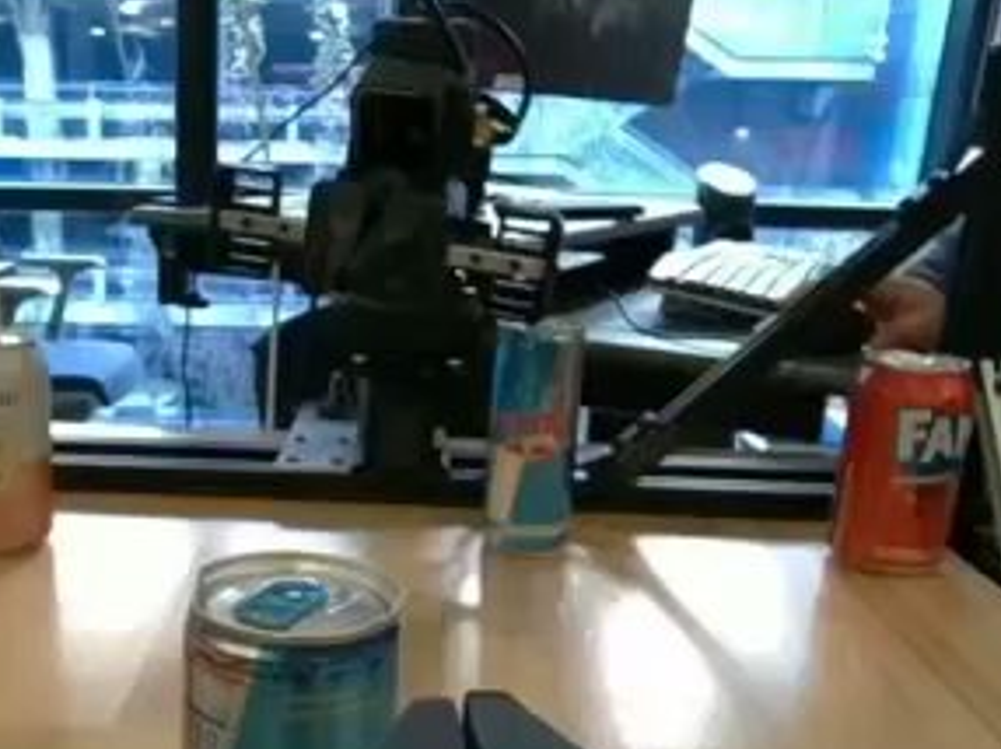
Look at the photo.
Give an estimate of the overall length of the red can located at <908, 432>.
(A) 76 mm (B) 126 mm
(B) 126 mm
